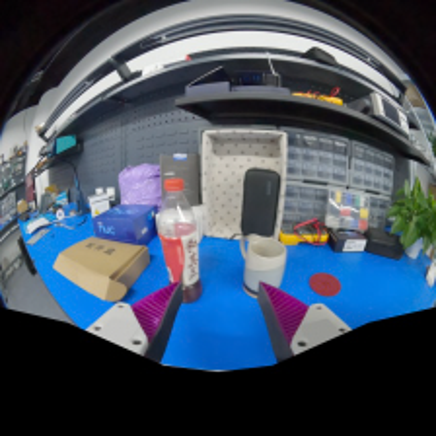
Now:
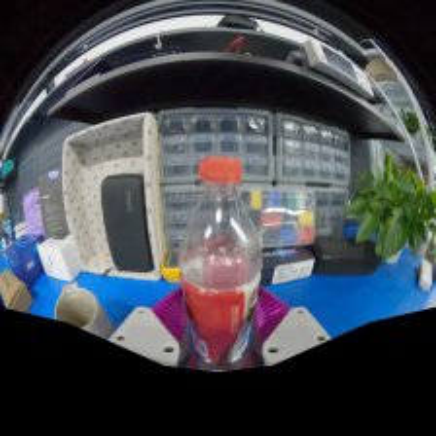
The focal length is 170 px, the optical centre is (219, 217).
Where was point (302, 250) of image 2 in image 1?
[360, 233]
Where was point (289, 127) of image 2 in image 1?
[358, 150]
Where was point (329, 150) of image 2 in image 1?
[381, 169]
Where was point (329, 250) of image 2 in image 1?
[375, 236]
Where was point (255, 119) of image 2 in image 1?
[340, 143]
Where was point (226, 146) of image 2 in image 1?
[322, 159]
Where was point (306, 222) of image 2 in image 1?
[363, 216]
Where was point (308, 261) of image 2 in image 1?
[363, 241]
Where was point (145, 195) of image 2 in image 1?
[279, 185]
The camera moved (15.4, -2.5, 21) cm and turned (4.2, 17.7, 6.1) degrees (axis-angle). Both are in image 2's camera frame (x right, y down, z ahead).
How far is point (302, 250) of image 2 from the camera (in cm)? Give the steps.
In image 1: (360, 233)
Lens distortion: too large to triangulate
Estimated depth ≈ 35.8 cm
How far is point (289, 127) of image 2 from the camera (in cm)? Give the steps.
In image 1: (358, 150)
Lens distortion: too large to triangulate
Estimated depth ≈ 35.3 cm
